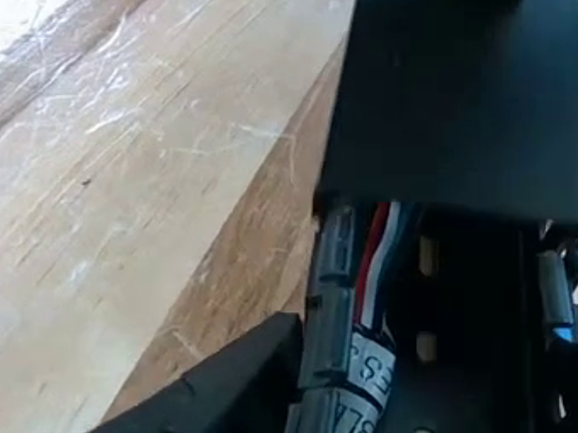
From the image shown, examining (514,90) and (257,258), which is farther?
(257,258)

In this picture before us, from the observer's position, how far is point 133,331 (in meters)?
0.12

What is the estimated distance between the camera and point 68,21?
0.19 m

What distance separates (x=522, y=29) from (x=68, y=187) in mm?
114

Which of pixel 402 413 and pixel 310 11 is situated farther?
pixel 310 11

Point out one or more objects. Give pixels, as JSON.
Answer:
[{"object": "cables", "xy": [351, 362]}]

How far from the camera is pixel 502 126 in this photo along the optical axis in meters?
0.10

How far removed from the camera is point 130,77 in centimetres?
17.3

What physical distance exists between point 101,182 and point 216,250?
3.7 centimetres

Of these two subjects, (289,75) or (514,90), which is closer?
(514,90)

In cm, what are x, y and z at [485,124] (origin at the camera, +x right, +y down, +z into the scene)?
(3.5, -1.7, 9.5)

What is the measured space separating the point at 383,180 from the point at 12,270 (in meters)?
0.09

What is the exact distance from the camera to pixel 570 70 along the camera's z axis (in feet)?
0.34

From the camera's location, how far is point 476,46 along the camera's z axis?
108 millimetres

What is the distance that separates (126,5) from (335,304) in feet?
0.50

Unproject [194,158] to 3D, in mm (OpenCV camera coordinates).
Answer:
(-24, -15, 153)

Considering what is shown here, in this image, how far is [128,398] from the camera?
0.12m

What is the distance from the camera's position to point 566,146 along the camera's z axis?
9.1 cm
